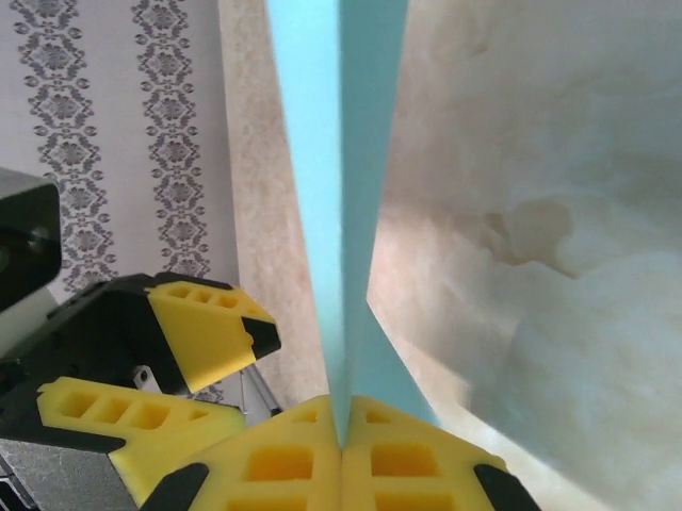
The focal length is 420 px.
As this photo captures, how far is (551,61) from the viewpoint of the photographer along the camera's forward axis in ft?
0.46

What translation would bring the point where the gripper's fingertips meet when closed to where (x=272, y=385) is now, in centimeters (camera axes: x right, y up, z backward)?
(-9.2, -13.1, -46.1)

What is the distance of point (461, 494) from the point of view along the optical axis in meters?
0.06

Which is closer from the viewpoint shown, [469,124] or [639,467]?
[639,467]

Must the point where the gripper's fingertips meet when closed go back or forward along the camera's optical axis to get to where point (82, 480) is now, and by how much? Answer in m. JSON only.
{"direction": "forward", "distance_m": 0.027}

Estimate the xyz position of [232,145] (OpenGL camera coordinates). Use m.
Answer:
(-0.148, 0.157, -0.570)

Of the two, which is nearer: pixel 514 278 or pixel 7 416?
pixel 7 416

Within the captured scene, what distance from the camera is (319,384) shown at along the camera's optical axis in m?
0.39

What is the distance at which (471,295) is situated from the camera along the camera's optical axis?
0.19 m

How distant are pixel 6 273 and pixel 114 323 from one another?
2.37 inches

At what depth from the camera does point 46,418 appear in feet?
0.41

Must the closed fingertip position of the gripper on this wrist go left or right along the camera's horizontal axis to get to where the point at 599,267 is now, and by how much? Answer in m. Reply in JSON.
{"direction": "right", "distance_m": 0.084}

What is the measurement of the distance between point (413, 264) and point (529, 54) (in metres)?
0.11

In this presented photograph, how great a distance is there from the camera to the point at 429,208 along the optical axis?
21.0cm

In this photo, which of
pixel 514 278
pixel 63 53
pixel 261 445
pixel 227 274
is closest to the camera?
pixel 261 445

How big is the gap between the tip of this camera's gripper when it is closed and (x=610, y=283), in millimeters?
98

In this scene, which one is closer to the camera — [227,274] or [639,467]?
[639,467]

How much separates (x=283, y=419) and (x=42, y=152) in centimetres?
62.0

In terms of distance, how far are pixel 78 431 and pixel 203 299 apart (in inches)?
3.50

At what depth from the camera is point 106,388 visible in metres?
0.14

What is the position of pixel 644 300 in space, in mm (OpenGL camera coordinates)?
(91, -12, -125)

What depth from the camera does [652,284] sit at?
122mm

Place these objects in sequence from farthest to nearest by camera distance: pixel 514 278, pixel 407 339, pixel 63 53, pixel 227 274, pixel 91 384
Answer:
1. pixel 227 274
2. pixel 63 53
3. pixel 407 339
4. pixel 514 278
5. pixel 91 384

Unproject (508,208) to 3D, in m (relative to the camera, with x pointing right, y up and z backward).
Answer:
(0.066, 0.021, -0.166)

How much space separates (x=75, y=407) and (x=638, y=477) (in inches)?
7.17

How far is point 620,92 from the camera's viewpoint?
0.12 metres

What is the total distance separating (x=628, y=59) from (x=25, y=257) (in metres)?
0.21
